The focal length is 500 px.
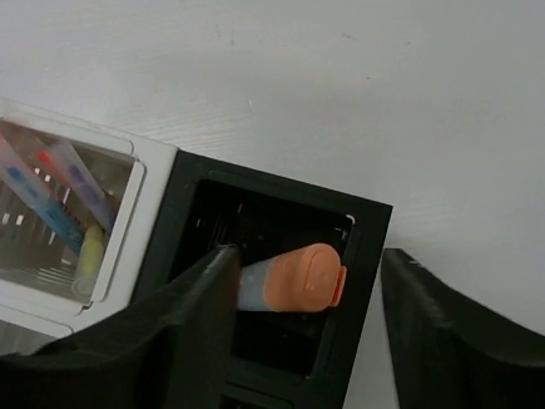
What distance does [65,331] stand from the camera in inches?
9.32

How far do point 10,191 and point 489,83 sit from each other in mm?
323

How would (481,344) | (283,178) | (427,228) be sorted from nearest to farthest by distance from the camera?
(481,344) → (283,178) → (427,228)

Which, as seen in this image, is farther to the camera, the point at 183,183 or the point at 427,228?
the point at 427,228

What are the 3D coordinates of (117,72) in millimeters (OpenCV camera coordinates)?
(-120, -103, 388)

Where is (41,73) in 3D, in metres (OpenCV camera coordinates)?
(-0.180, -0.103, 0.396)

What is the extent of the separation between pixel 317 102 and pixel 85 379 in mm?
332

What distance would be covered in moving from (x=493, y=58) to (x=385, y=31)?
0.274ft

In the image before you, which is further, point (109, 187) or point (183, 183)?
point (109, 187)

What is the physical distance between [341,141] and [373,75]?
0.056 m

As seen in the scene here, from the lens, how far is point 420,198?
1.153 feet

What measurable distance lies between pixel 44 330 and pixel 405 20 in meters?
0.315

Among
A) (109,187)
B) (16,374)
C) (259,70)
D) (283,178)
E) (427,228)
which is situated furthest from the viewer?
(259,70)

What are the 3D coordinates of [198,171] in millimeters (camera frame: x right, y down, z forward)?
(-35, -16, 239)

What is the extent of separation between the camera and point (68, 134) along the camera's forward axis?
24.8cm

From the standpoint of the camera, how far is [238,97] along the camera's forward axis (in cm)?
37.5

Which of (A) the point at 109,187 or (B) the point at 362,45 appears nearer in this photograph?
(A) the point at 109,187

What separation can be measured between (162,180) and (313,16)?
207mm

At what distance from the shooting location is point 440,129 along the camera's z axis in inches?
13.97

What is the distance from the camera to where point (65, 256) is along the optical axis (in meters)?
0.348

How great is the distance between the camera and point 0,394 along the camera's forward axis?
0.045 metres

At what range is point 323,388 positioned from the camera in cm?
22.1

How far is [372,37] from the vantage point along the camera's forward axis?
1.207ft
